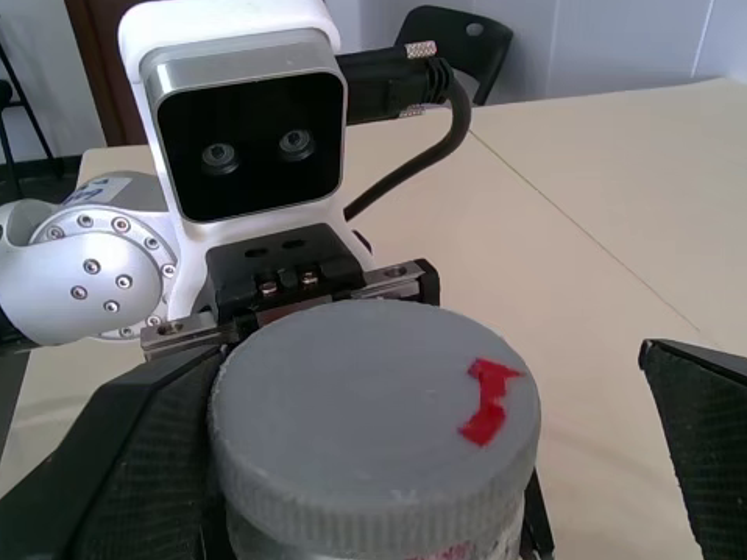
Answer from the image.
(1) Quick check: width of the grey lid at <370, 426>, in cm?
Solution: 4.3 cm
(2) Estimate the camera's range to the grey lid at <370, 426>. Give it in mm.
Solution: 81 mm
